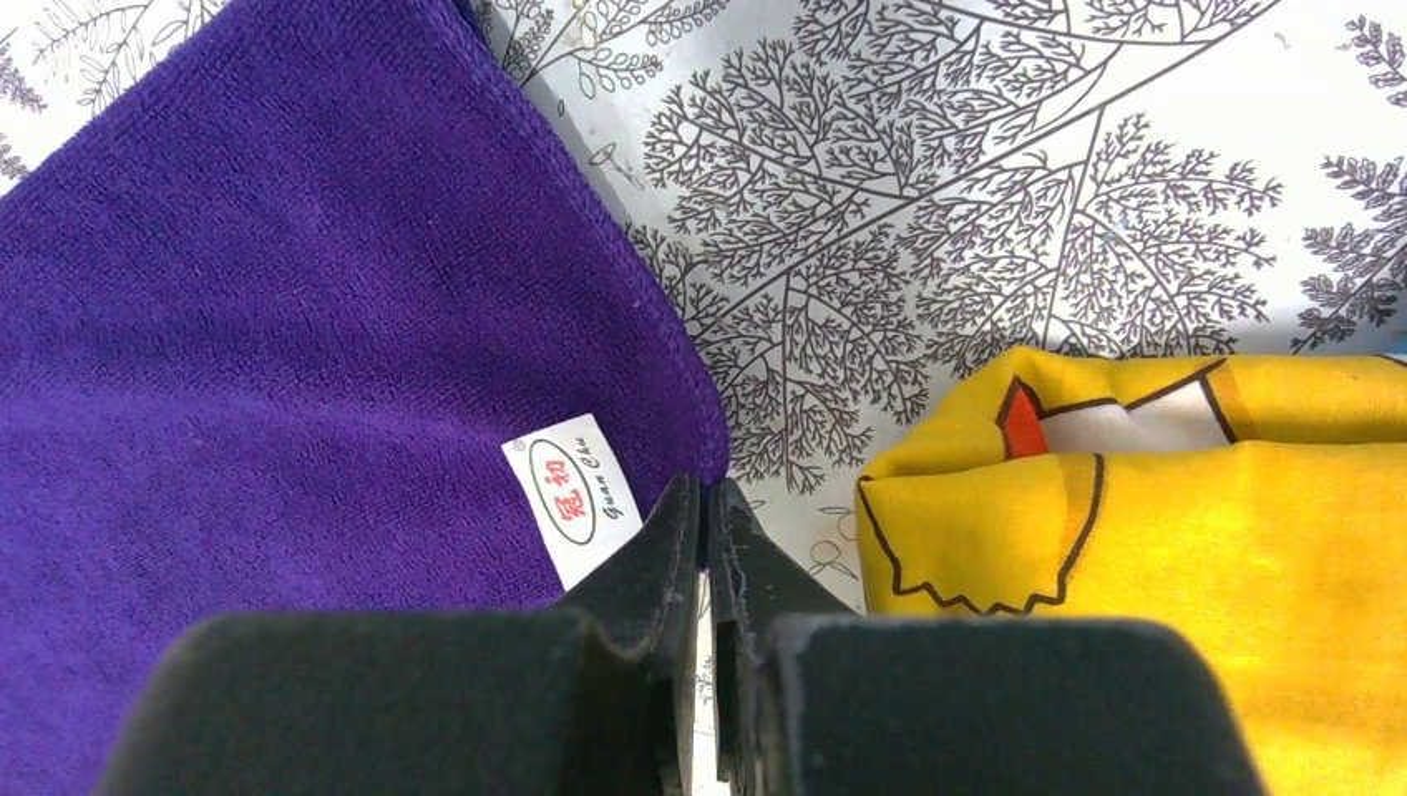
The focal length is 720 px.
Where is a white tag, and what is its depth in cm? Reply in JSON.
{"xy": [564, 463], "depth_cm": 15.7}
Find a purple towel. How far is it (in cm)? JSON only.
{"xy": [329, 289], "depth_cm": 15.6}
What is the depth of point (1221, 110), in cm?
12.1
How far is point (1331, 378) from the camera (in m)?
0.115
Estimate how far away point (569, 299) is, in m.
0.149
